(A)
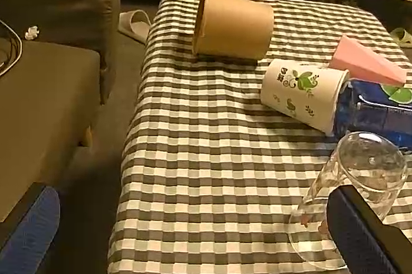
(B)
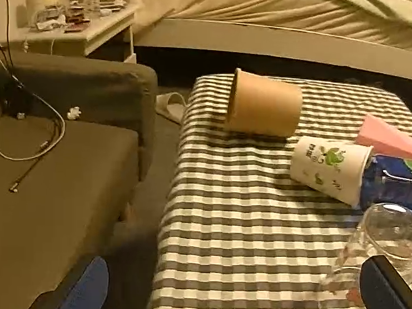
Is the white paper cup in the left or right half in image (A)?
right
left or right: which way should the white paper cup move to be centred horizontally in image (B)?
left
